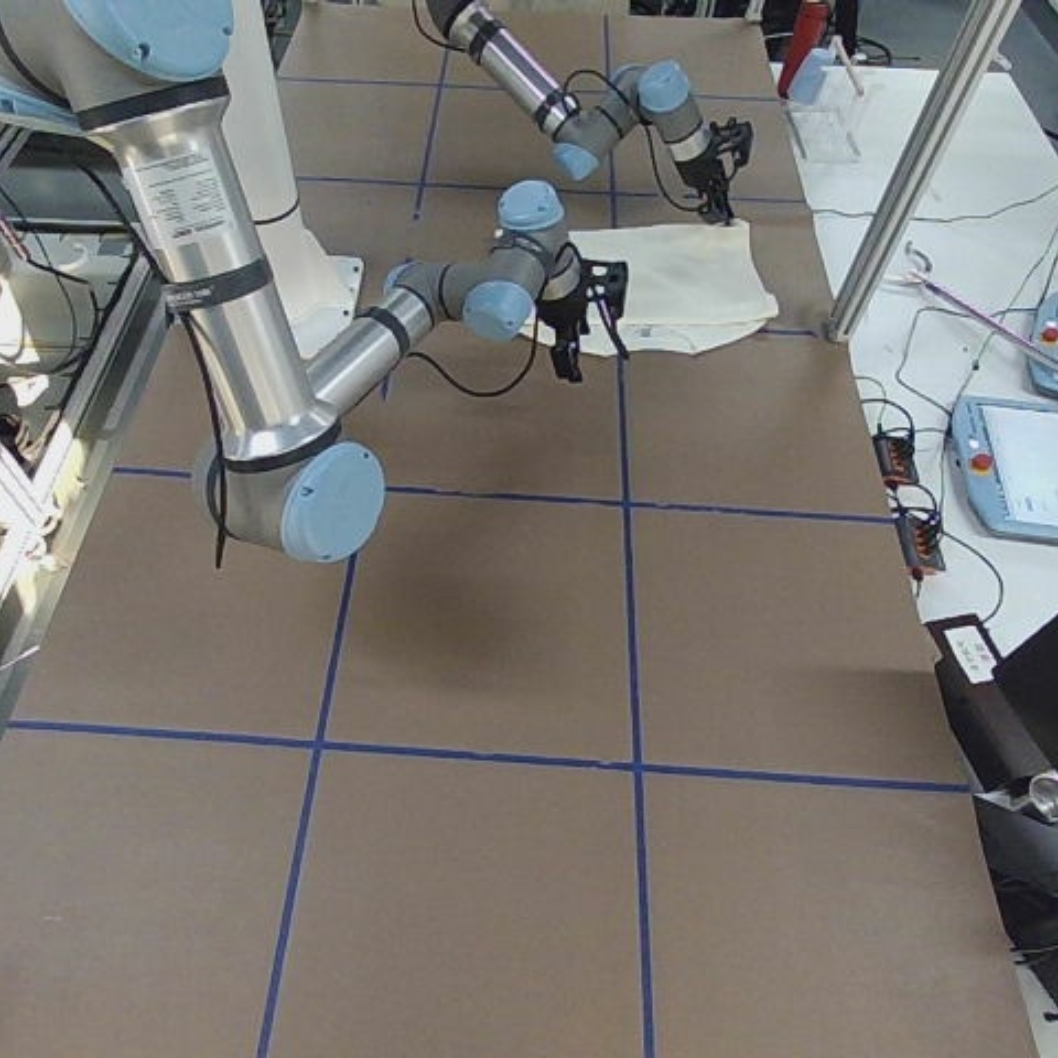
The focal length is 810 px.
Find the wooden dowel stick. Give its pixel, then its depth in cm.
(836, 40), 194.3 cm
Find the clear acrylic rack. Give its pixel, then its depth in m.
(827, 128), 1.981 m
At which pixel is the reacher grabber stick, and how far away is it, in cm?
(995, 322), 159.8 cm
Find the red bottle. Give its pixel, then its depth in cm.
(805, 38), 198.7 cm
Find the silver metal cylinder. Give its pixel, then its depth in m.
(1048, 794), 1.062 m
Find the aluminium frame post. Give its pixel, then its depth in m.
(922, 150), 1.139 m
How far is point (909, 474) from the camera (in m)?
1.37
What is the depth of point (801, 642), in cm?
110.7
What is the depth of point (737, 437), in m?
1.32
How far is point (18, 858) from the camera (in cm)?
94.4
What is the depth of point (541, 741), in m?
1.03
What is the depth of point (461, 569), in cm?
117.2
